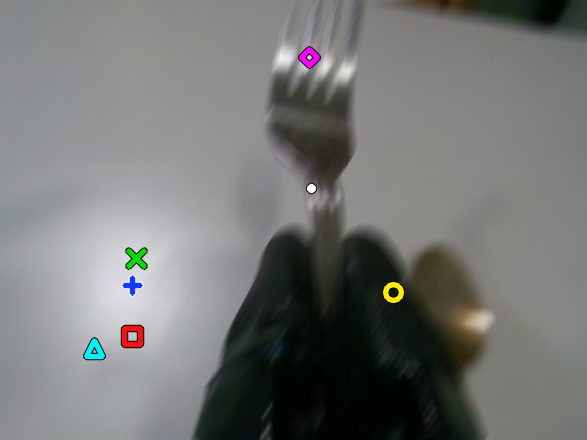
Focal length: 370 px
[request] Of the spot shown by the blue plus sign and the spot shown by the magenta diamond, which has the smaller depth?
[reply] The spot shown by the magenta diamond.
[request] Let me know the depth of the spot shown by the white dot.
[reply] I'd say 0.101 m.
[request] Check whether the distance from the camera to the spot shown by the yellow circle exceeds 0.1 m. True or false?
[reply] False
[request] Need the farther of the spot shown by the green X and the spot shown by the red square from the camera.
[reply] The spot shown by the green X is deeper.
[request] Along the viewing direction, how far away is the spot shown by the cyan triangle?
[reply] 0.156 m, roughly.
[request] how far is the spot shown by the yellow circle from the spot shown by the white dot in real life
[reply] About 0.041 m apart.
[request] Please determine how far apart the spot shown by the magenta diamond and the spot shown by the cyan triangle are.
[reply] My estimate is 0.144 m.
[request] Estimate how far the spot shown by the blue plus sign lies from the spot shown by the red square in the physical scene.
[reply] approx 0.026 m
